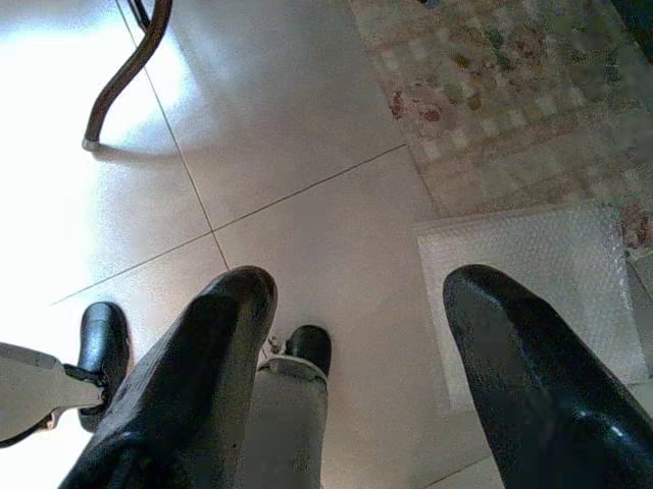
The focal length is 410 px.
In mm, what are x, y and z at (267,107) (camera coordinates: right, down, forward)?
(-97, -222, 697)

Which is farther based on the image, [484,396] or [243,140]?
[243,140]

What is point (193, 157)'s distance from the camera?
686 mm

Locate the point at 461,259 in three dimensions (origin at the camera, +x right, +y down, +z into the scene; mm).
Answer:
(219, 33, 661)

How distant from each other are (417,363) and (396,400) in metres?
0.067

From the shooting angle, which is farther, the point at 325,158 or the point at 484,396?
the point at 325,158

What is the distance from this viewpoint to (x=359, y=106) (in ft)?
2.301

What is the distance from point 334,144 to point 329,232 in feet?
0.493

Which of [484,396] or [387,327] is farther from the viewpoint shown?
[387,327]

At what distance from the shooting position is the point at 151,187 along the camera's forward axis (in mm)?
681

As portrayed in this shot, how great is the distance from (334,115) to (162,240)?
35.2 centimetres

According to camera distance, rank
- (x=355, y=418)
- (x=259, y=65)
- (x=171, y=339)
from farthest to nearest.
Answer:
1. (x=259, y=65)
2. (x=355, y=418)
3. (x=171, y=339)

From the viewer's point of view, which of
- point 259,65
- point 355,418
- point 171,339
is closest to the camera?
point 171,339

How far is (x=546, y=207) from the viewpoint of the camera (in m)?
0.675

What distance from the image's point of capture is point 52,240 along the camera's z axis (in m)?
0.672

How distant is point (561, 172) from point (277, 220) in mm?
482

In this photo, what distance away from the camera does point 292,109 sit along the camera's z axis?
0.698 meters

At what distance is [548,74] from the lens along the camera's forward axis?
70.9 cm

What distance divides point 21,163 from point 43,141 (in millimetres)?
51

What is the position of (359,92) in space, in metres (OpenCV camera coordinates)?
(0.059, -0.251, 0.705)

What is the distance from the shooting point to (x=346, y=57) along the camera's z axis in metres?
0.712

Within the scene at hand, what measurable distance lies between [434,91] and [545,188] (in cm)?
24.9

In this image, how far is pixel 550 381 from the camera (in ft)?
0.199
